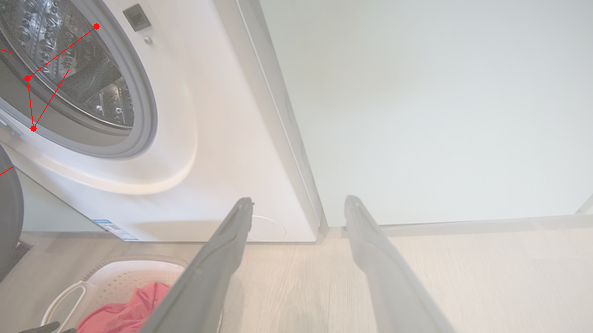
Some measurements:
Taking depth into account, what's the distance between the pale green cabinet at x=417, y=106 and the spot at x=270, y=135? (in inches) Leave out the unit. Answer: 7.0
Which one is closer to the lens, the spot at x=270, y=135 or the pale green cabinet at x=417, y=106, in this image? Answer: pale green cabinet at x=417, y=106
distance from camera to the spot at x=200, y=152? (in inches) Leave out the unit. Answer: 13.5
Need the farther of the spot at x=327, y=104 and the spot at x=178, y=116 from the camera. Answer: spot at x=178, y=116
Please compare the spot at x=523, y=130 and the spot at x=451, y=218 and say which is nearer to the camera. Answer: spot at x=523, y=130
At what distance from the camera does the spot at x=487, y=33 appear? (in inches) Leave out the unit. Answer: 7.7
